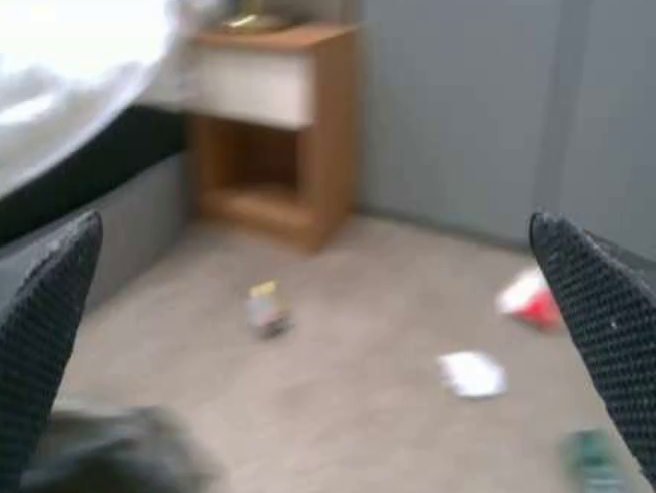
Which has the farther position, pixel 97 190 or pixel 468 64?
pixel 468 64

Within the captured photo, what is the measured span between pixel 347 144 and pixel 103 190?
67.3cm

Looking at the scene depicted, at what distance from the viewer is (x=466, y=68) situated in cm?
129.3

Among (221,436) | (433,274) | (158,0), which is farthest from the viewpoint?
(433,274)

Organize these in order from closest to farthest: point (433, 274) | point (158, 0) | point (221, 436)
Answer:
1. point (221, 436)
2. point (158, 0)
3. point (433, 274)

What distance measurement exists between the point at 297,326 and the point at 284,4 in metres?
0.743

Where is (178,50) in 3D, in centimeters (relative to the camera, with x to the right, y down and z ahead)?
(-38.2, -37.4, 119.6)

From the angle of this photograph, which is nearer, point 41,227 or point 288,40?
point 41,227

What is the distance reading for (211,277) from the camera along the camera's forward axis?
48.32 inches

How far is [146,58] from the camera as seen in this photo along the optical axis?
1033 mm

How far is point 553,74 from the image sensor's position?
122.3 cm

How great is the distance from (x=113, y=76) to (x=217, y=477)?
644 mm

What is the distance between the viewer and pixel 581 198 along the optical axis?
128.9cm

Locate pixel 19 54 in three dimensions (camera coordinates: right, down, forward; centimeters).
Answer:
(-56.0, -26.1, 81.6)

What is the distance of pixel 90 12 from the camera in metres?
0.935

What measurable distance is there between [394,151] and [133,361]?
84.5 centimetres

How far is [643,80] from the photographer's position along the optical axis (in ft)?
3.797

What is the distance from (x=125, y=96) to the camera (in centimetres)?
101.4

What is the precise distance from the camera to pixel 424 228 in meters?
1.463

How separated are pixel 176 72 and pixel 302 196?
45.3 centimetres

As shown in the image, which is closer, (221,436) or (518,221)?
(221,436)

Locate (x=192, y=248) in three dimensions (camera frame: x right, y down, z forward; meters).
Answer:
(-0.379, 0.004, 1.328)

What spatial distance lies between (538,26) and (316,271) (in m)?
0.688
